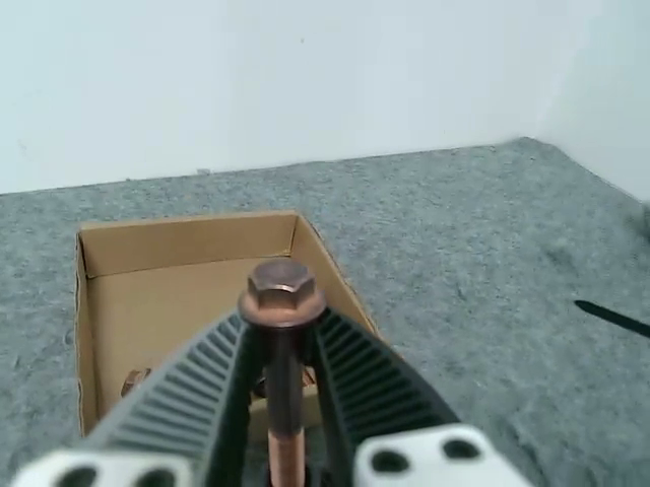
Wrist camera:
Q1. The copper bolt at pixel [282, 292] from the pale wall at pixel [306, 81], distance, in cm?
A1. I get 39.7 centimeters.

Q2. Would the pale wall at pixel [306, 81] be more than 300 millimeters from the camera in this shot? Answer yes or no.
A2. yes

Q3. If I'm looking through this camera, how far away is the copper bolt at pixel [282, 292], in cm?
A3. Roughly 10.3 centimeters from the viewpoint.

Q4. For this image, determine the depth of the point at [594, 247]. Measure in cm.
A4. The depth is 49.1 centimeters.

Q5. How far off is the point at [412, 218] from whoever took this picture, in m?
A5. The camera is 0.468 meters from the point at [412, 218].

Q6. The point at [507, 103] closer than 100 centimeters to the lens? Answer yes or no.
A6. yes

